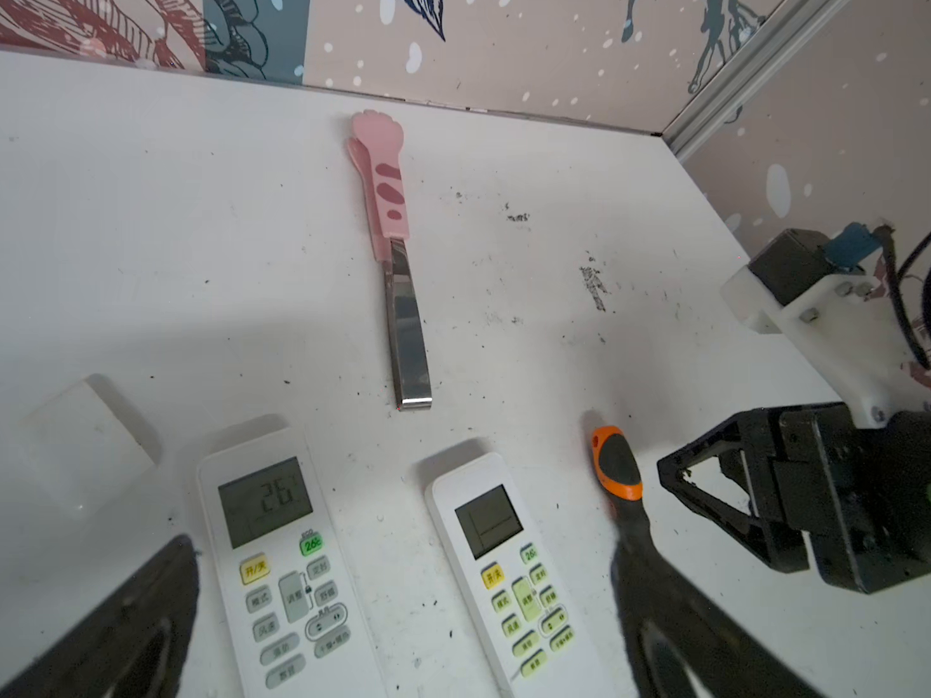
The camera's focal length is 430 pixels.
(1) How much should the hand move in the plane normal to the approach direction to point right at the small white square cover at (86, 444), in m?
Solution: left by 0.143 metres, then down by 0.053 metres
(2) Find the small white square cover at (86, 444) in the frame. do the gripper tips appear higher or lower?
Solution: lower
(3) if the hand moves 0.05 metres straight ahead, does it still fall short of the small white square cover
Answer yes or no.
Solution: yes
